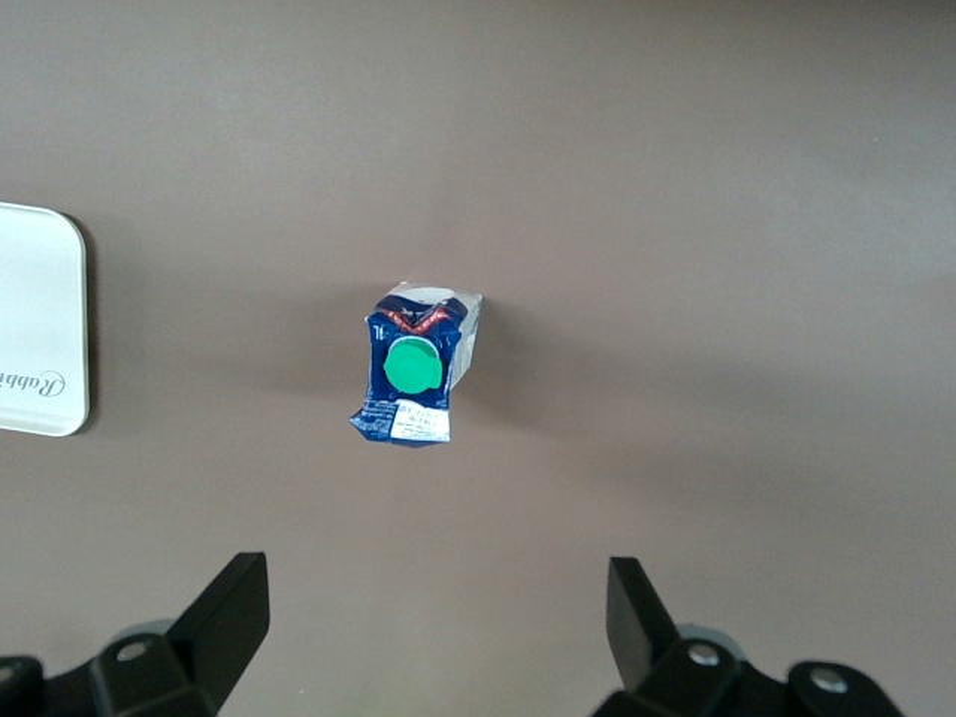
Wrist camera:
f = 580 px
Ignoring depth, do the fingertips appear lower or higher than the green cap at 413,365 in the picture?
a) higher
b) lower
b) lower
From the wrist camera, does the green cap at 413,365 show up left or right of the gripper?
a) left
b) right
a) left
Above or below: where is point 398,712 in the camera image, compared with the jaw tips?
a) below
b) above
a) below
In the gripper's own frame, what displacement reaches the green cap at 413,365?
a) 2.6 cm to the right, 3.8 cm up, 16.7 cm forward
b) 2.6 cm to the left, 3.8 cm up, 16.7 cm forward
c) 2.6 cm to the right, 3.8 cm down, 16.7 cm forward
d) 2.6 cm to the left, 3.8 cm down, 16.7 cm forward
b) 2.6 cm to the left, 3.8 cm up, 16.7 cm forward
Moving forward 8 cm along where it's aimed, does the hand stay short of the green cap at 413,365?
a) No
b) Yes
b) Yes
